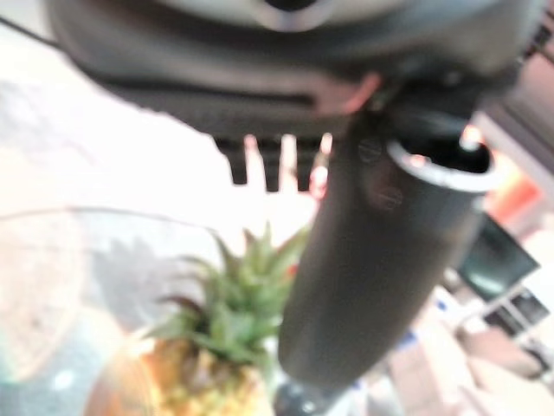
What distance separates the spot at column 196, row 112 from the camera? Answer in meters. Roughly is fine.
0.06 meters
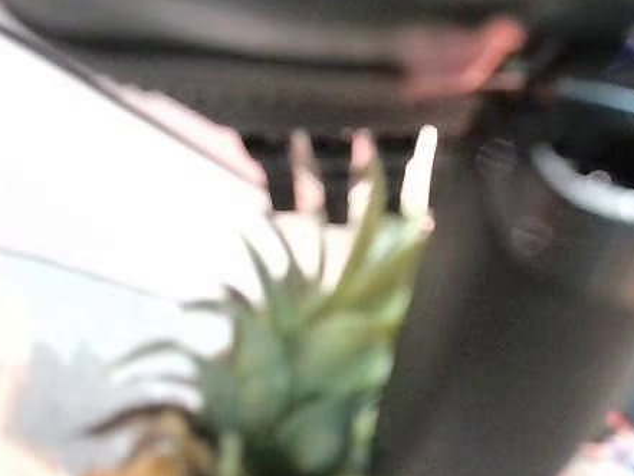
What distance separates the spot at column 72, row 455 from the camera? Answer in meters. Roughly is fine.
0.23 meters
